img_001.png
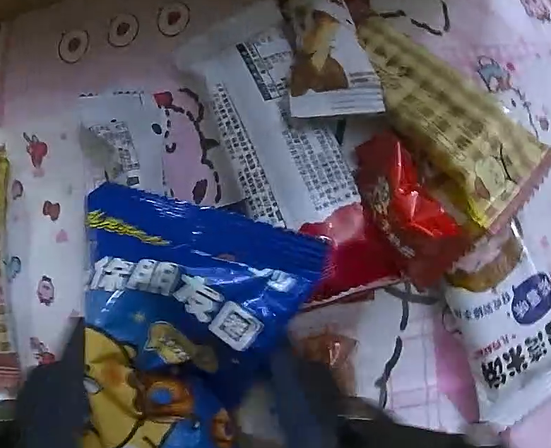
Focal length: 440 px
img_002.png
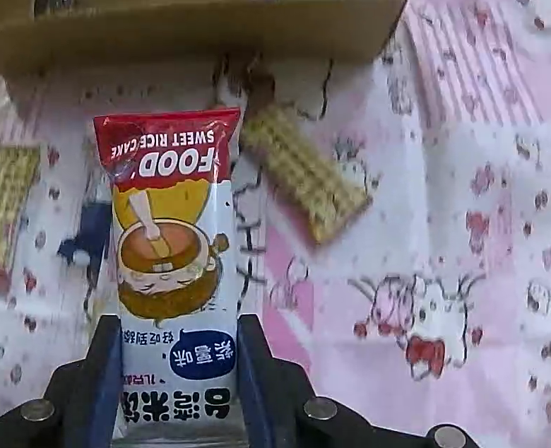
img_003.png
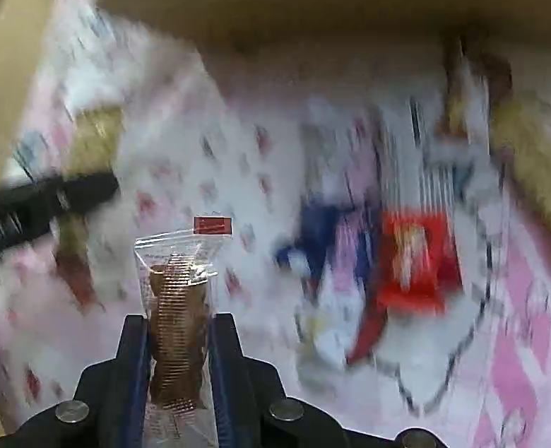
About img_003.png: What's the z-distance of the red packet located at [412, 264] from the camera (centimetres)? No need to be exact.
17 centimeters.

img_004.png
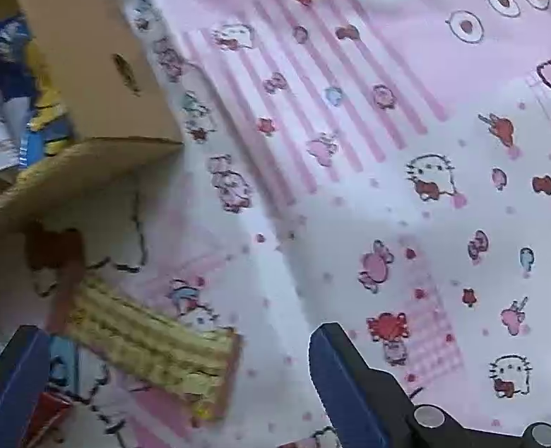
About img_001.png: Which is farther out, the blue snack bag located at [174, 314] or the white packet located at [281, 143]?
The white packet.

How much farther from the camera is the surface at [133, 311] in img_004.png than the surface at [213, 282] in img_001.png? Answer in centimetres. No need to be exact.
7 centimeters.

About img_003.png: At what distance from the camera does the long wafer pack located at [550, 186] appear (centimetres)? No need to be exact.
17 centimeters.

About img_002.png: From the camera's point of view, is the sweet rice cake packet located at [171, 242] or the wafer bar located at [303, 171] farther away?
The wafer bar.

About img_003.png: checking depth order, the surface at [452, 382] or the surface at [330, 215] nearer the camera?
The surface at [452, 382].

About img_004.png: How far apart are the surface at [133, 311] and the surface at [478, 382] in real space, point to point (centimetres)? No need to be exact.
14 centimeters.

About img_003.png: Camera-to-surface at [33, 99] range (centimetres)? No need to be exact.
38 centimeters.

